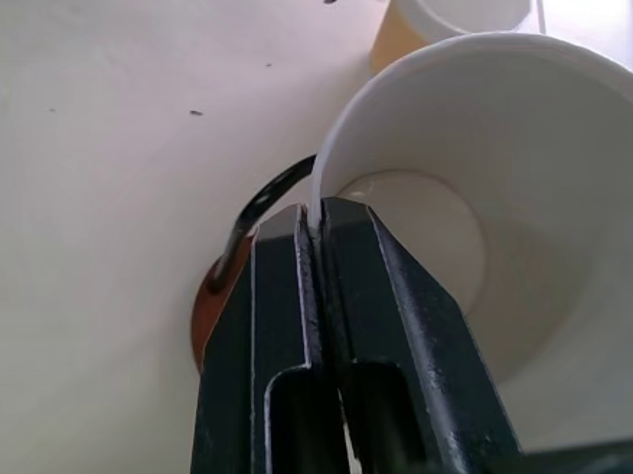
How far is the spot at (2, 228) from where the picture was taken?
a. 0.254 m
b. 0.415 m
a. 0.254 m
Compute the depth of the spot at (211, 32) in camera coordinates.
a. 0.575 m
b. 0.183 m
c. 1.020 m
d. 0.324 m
d. 0.324 m
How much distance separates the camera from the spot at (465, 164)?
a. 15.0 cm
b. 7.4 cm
a. 15.0 cm
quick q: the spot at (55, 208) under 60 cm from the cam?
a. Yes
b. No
a. Yes
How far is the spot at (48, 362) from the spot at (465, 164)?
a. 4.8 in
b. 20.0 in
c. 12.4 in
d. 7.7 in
d. 7.7 in
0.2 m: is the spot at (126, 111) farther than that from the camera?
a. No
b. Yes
b. Yes
